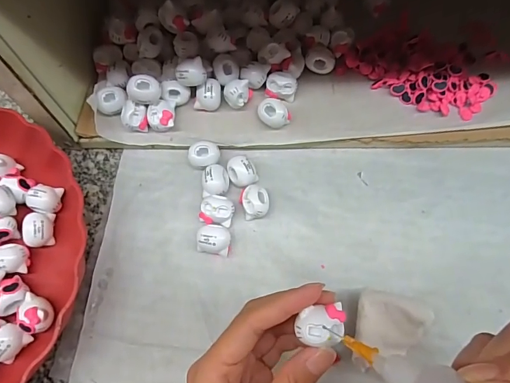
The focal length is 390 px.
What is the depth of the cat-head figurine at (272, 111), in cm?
31.2
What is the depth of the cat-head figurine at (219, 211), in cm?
29.8
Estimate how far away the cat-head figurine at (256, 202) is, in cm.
30.0
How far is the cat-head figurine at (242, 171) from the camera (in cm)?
31.1
